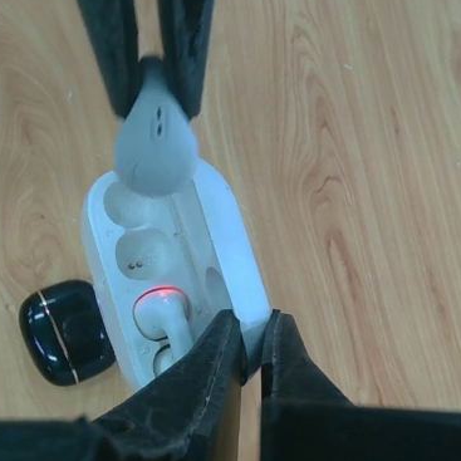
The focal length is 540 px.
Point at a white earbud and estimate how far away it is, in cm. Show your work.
Position in the image: (150, 147)
Opposite edges: (125, 118), (196, 143)
Size in pixels = sqrt((196 - 125)^2 + (143 - 118)^2) = 75 px
Real size: about 1.5 cm
Distance from the camera = focal length * real size / size in pixels = 540 * 1.5 / 75 = 10.8 cm
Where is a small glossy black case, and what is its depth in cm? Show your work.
Position in the image: (65, 330)
Opposite edges: (48, 286), (80, 381)
Size in pixels = sqrt((80 - 48)^2 + (381 - 286)^2) = 100 px
Real size: about 5.2 cm
Distance from the camera = focal length * real size / size in pixels = 540 * 5.2 / 100 = 28.1 cm
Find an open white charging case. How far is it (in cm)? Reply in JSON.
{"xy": [230, 234], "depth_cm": 14.1}
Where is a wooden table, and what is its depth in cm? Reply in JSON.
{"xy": [444, 215], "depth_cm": 43.6}
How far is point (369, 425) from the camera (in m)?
0.034
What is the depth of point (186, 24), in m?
0.081
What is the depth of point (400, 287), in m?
0.405
